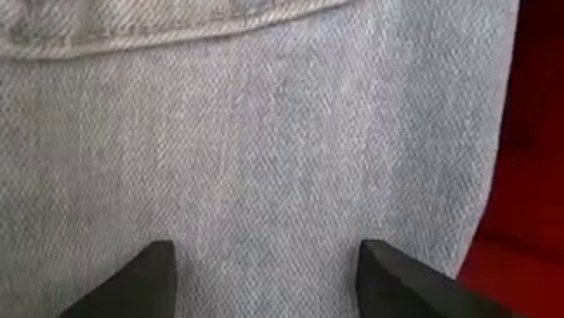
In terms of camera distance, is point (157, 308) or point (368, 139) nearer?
point (157, 308)

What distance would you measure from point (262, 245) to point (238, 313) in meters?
0.015

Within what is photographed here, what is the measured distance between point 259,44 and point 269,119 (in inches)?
0.56

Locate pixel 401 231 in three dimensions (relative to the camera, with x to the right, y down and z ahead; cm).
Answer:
(2.5, 1.6, 12.4)

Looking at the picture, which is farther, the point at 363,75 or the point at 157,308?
the point at 363,75

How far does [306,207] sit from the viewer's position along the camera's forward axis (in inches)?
4.51

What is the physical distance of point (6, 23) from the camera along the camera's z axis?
85 millimetres

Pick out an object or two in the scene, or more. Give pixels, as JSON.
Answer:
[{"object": "denim", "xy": [0, 185]}]

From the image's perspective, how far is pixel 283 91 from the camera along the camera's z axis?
10.9 cm

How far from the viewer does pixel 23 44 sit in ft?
0.284

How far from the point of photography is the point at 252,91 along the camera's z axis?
4.21 inches

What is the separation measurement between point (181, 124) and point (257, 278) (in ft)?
0.115

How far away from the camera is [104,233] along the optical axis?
100 millimetres

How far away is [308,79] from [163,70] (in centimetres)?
2.8

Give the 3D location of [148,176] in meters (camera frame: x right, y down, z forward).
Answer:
(-0.025, 0.003, 0.102)

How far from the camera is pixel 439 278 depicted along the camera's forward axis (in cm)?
8.9

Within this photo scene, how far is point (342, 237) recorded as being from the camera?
119 millimetres
